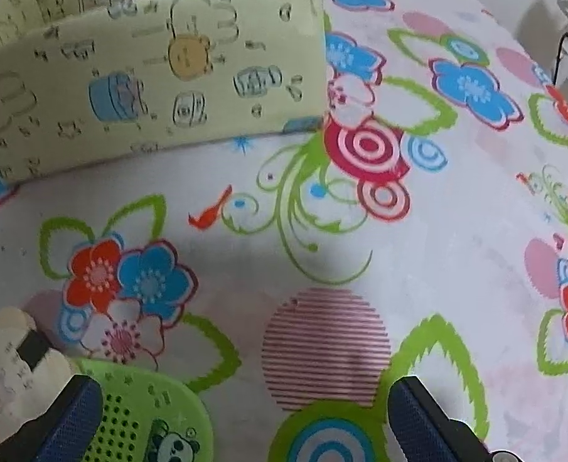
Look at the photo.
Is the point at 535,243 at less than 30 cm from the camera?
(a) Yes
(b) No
a
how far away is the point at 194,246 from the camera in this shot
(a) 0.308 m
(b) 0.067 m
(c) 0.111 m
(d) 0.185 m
d
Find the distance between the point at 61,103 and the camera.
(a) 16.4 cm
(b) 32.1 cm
a
